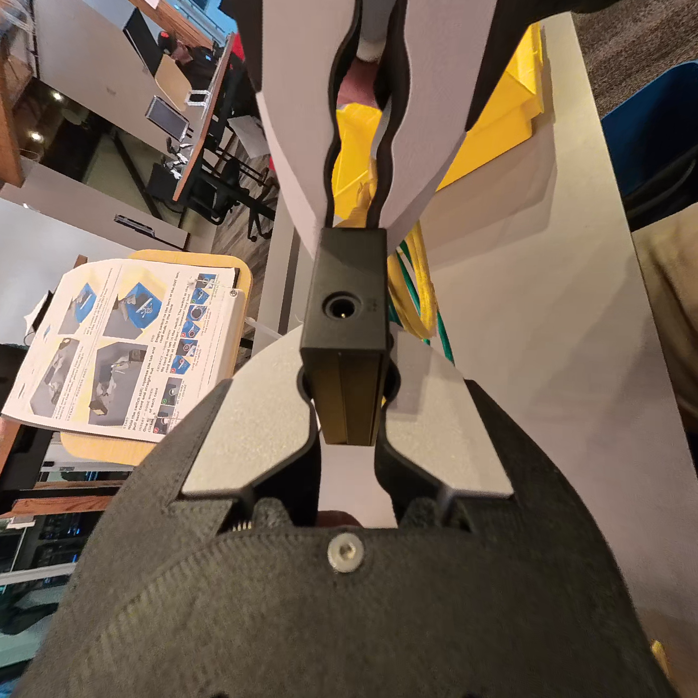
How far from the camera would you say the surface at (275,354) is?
Looks like 10.4 cm.
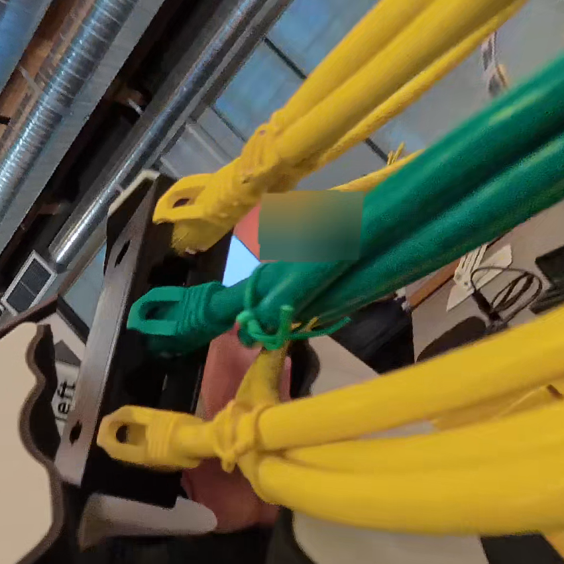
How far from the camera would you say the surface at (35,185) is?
Looks like 359.5 cm.
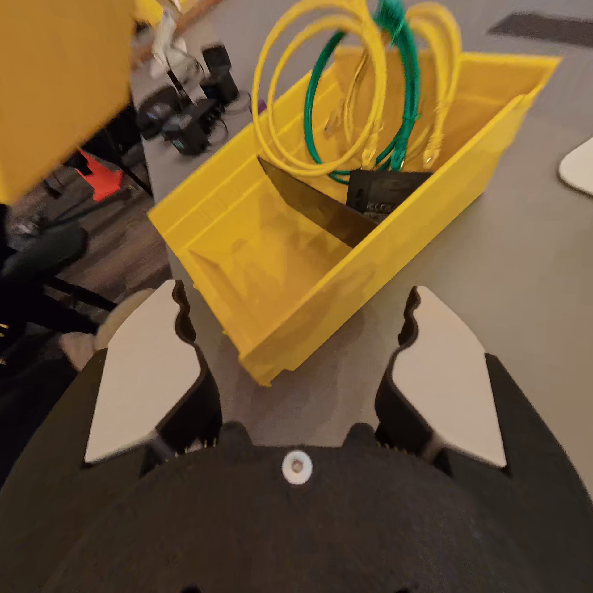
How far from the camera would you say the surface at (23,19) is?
Looks like 11.5 cm.
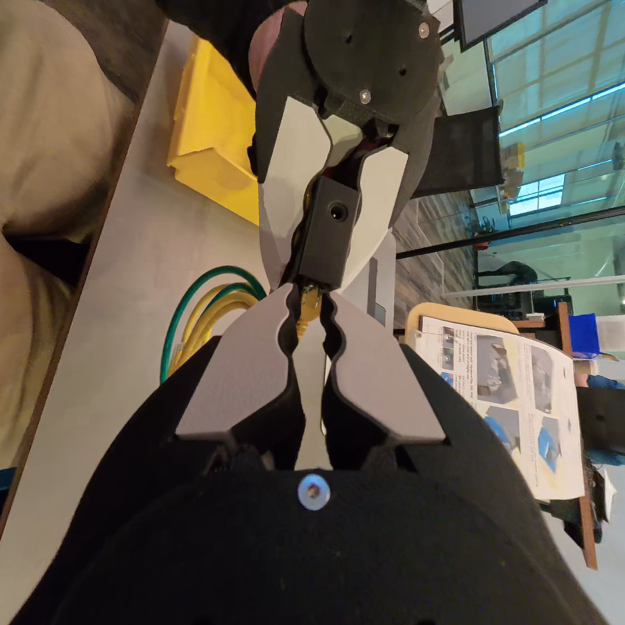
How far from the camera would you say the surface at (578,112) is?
Looks like 459.4 cm.
